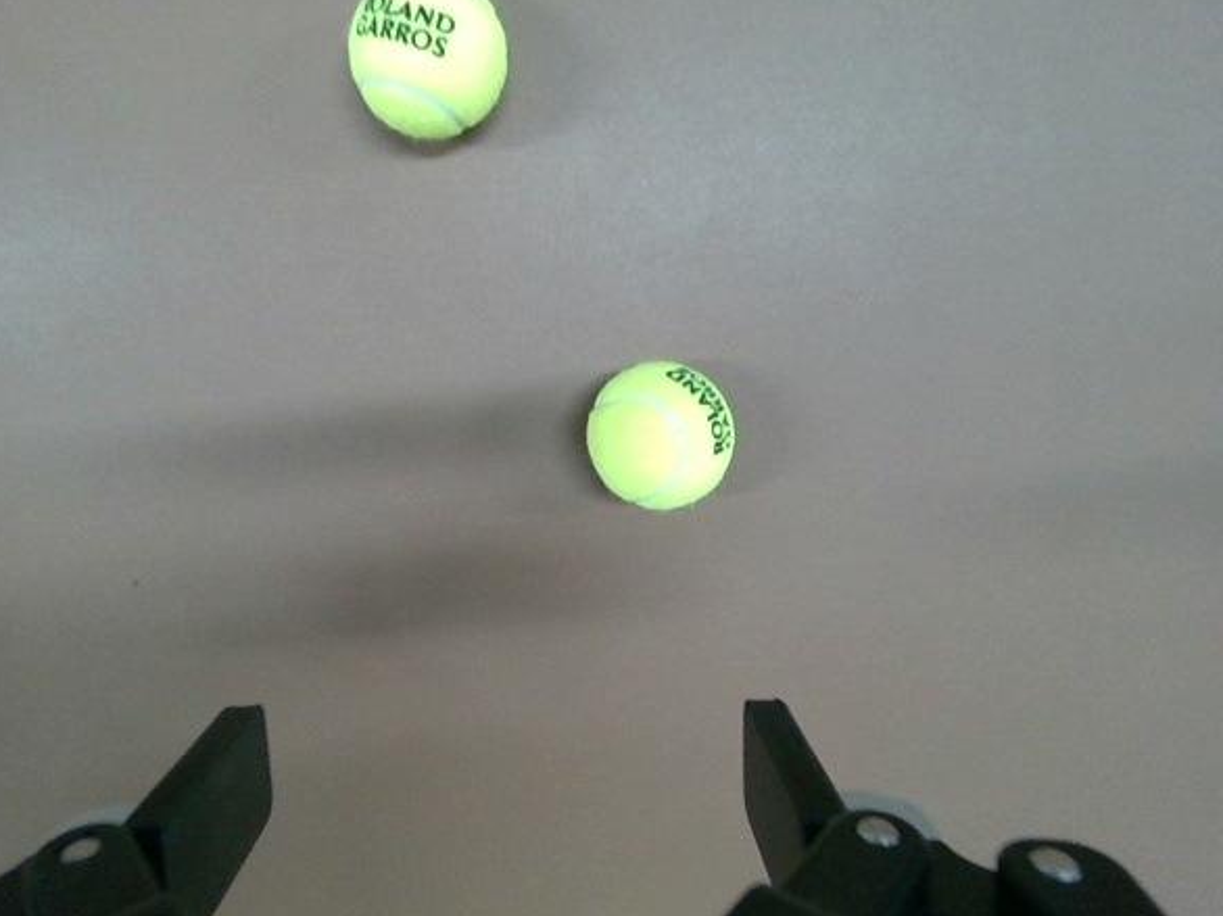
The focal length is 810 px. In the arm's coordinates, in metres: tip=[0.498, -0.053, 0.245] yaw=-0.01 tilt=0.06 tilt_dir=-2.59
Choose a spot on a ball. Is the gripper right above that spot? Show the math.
Ball: at (426, 46)
Where the gripper would land: (559, 468)
Offset right in the picture ≈ -0.048 m
Offset up in the picture ≈ 0.186 m
Picture right, in the arm's axes = (cos(yaw), sin(yaw)) = (cos(-0.01), sin(-0.01)) = (1.000, -0.010)
Picture up, in the arm's axes = (-sin(yaw), cos(yaw)) = (0.010, 1.000)
Move = offset right × picture right + offset up × picture up = -0.048 × (1.000, -0.010) + 0.186 × (0.010, 1.000) = (-0.046, 0.186) m
Goal = tip + move = (0.498, -0.053) + (-0.046, 0.186) = (0.452, 0.133) m
Length of the move = √((-0.046)² + 0.186²) = 0.192 m
Lined up (within 0.02 m)? 0.192 ≥ 0.02, so no
